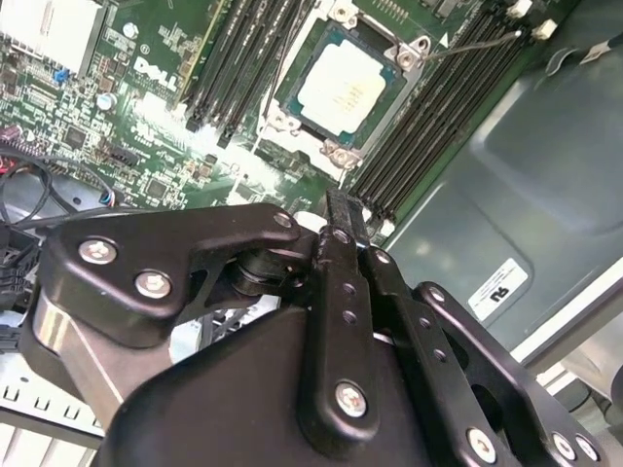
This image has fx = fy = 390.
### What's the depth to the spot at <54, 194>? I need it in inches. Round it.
around 10in

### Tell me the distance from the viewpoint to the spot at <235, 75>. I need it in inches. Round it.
around 9in

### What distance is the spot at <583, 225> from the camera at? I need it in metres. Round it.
around 0.16m

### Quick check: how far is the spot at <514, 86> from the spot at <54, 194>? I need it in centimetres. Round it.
around 32cm

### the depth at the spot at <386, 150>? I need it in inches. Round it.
around 10in

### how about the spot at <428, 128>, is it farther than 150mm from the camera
yes

